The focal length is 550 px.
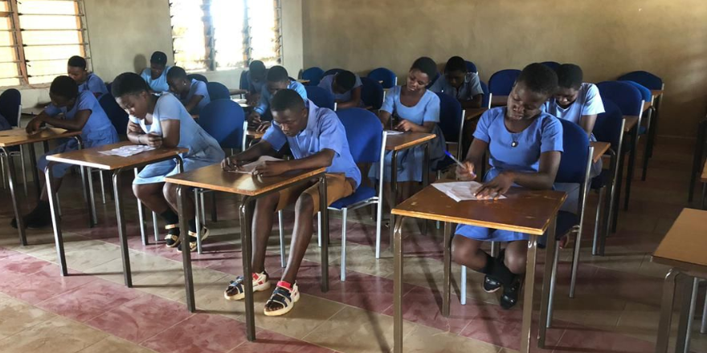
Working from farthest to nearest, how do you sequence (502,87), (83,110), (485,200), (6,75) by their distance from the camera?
(502,87) → (6,75) → (83,110) → (485,200)

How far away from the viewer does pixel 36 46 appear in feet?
17.8

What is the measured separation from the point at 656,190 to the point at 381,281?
2986mm

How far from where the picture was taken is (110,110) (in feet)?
15.3

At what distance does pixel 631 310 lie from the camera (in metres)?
2.64

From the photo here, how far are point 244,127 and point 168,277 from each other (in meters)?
1.11

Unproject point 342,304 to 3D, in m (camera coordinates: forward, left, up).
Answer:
(2.77, 0.05, -0.65)

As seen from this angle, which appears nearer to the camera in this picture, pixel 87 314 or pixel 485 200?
pixel 485 200

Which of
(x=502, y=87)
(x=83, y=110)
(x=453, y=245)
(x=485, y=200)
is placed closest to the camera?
(x=485, y=200)

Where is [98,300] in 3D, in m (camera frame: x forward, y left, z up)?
(2.84, 1.32, -0.64)

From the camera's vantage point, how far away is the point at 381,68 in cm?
786

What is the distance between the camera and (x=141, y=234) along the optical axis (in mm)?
3697

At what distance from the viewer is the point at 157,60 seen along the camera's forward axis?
6121mm

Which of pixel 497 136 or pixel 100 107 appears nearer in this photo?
pixel 497 136

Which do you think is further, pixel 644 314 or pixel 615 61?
pixel 615 61

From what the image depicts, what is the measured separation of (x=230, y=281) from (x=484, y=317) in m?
1.35

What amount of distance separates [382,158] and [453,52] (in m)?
5.25

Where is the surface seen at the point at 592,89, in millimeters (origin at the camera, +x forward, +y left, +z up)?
(3227, -1404, 512)

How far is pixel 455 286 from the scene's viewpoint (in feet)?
9.64

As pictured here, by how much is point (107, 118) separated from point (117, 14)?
2.36 m

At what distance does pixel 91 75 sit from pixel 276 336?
385 centimetres

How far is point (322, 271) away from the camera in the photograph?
9.50 ft

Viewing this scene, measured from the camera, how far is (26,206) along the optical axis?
4547mm
